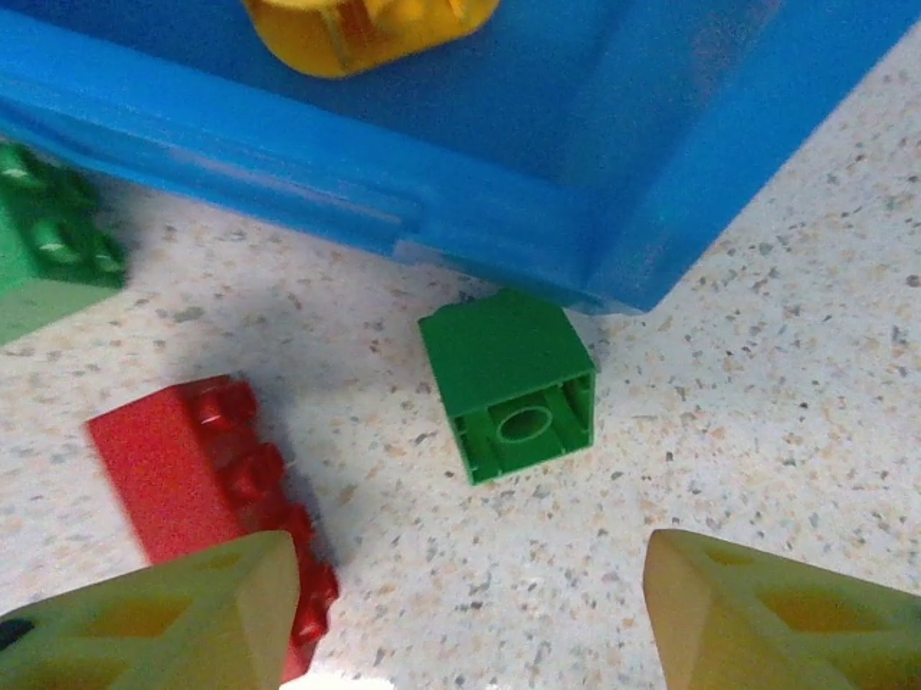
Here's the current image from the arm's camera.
With x set to the red lego seen at (193, 473)'s center column, would img[:, :x] contain the green lego seen at (513, 367)'s center?
no

If you stood opposite the camera facing the lens, which side is the red lego seen at (193, 473) on, right or left?
right

Treating the picture as a map oriented with south at the top, which is further south: the green lego seen at (513, 367) or the red lego seen at (193, 473)?
the green lego

In image coordinates where y increases downward, which object has the bigger y value: the green lego seen at (513, 367) or the red lego seen at (193, 473)?
the red lego

